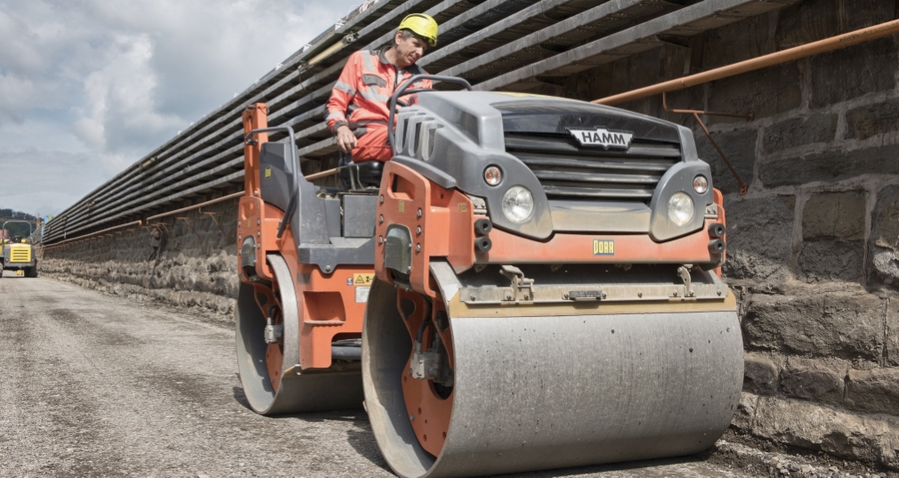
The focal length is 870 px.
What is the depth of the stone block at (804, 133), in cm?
418.8
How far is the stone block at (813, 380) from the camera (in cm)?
394.9
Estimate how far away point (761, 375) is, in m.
4.25
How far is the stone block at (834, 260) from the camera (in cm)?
400.0
